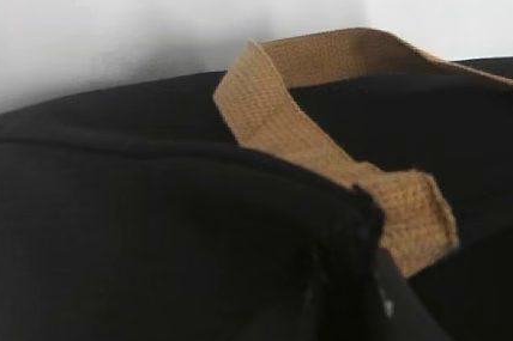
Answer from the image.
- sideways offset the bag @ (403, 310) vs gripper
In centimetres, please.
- 0.9 centimetres to the right
